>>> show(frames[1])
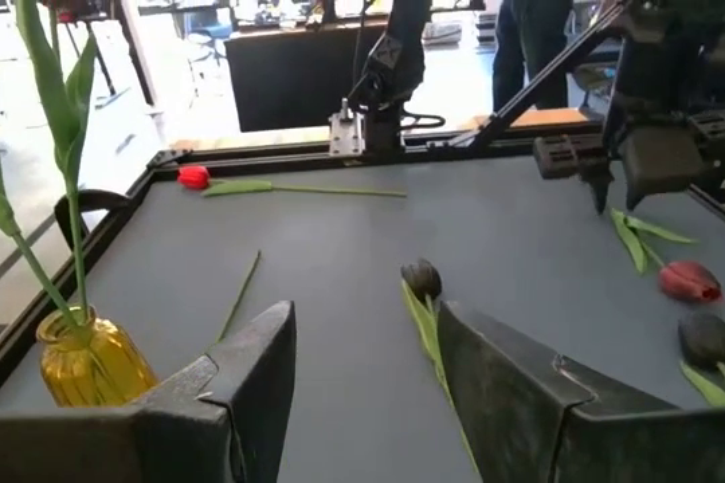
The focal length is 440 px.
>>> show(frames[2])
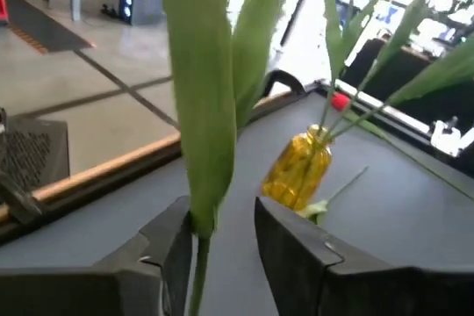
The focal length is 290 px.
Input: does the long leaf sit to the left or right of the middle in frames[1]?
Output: right
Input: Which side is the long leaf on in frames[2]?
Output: right
